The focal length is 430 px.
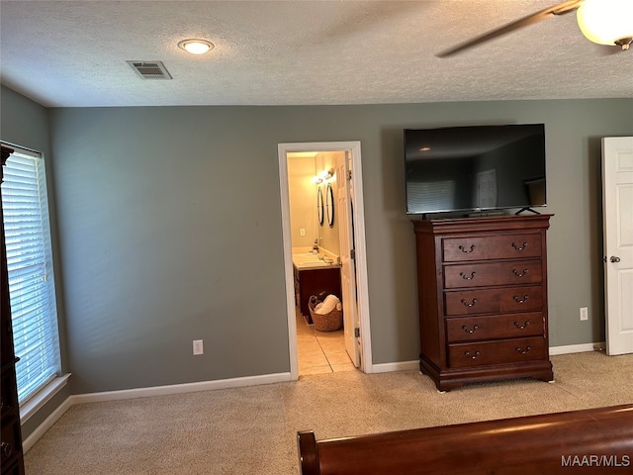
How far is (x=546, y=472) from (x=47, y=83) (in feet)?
10.6

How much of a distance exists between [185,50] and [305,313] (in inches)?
157

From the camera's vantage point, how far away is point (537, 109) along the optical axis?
3865 mm

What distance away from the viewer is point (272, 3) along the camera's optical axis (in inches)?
71.6

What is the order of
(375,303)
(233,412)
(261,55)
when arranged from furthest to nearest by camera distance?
(375,303) → (233,412) → (261,55)

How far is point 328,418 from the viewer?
2982 millimetres

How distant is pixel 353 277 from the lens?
3.82m

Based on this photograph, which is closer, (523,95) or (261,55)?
(261,55)

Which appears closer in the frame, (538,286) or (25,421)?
(25,421)

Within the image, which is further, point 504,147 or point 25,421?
point 504,147

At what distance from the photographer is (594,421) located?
42.2 inches

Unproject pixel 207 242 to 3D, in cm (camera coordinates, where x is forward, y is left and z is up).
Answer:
(355, 90, -4)

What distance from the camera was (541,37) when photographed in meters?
2.35

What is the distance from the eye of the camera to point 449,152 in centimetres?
345

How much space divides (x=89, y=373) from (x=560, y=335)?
413 centimetres

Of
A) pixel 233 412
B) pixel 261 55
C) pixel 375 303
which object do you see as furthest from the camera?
pixel 375 303

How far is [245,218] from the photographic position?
11.8 ft

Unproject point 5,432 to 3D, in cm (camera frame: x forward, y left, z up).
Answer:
(185, 133, -84)

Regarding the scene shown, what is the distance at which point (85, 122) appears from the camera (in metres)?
3.36

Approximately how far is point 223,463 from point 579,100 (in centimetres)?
413

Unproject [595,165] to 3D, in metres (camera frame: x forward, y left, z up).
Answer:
(3.97, -2.58, 0.66)

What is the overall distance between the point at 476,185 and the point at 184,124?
2408 mm

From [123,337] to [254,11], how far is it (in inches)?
107
